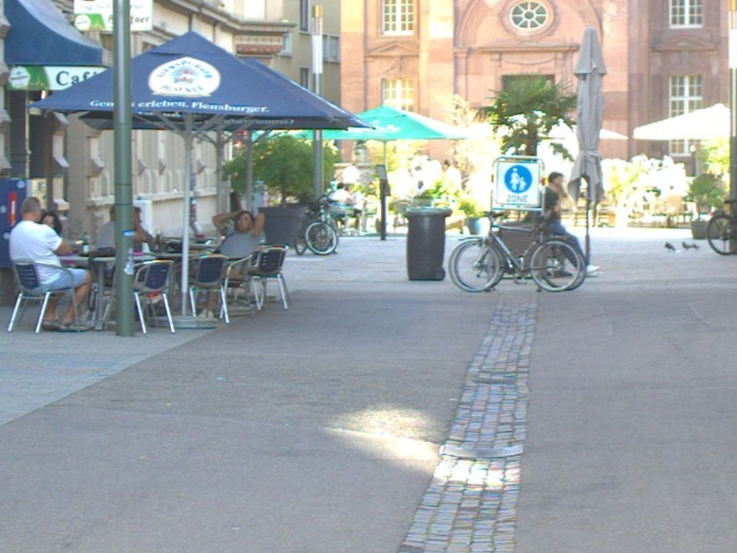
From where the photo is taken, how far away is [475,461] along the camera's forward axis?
16741 mm

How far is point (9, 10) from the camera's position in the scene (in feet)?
97.8

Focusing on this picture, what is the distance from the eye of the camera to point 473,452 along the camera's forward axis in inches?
676

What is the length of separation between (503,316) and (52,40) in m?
6.23

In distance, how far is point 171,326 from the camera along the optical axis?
2864 centimetres

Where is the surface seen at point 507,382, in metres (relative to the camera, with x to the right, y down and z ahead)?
(1.08, 0.83, 21.83)

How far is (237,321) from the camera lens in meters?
28.9

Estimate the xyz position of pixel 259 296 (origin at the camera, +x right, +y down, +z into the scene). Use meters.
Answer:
(-1.33, 0.24, 33.68)

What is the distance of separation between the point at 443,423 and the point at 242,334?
30.6 feet

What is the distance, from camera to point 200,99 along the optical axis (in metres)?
27.6

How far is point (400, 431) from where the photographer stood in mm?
17927

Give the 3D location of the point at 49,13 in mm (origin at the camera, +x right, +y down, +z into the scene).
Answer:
(-3764, -3088, 32627)

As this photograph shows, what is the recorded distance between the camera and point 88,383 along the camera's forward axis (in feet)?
68.5

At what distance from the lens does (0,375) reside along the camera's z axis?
851 inches
